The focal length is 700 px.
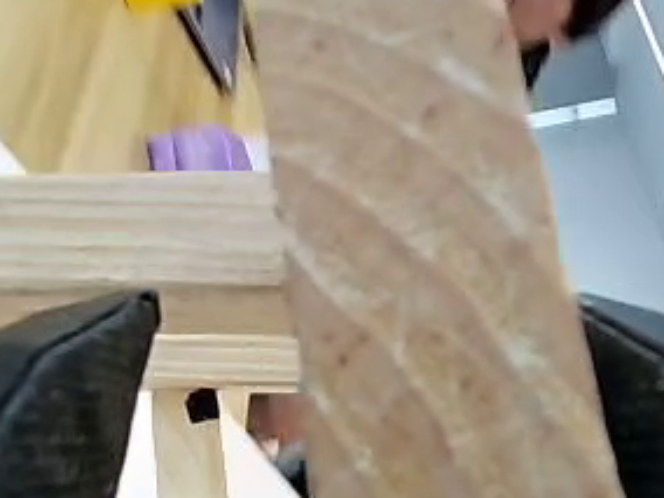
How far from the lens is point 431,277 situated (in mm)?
73

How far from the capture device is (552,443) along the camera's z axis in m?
0.07

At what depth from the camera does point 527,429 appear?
0.07 m

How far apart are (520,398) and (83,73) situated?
0.50 m

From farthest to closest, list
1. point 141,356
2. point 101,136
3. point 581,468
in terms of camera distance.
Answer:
point 101,136
point 141,356
point 581,468

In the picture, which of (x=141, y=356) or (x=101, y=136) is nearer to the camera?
(x=141, y=356)

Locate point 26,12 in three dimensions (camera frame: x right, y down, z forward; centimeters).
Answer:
(-19.5, -15.1, 45.4)

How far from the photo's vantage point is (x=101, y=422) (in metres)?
0.09

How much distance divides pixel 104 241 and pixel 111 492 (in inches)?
1.55

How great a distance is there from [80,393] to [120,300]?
15 mm

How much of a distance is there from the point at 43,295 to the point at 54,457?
4.6cm

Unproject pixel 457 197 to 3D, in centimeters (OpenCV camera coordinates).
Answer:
(1.3, -0.5, 7.6)

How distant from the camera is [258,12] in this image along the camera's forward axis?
0.09 m

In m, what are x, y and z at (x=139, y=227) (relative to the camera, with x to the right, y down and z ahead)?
(-0.030, -0.003, 0.111)

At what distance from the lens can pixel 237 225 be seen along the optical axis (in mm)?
109

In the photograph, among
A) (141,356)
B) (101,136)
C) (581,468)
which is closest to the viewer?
(581,468)

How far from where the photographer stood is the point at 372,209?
0.252 feet

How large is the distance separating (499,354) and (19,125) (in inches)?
16.38

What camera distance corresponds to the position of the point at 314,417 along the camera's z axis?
71mm

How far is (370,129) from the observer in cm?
7.9

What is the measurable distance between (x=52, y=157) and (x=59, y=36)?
9.5cm

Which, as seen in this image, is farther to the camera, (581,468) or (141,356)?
(141,356)
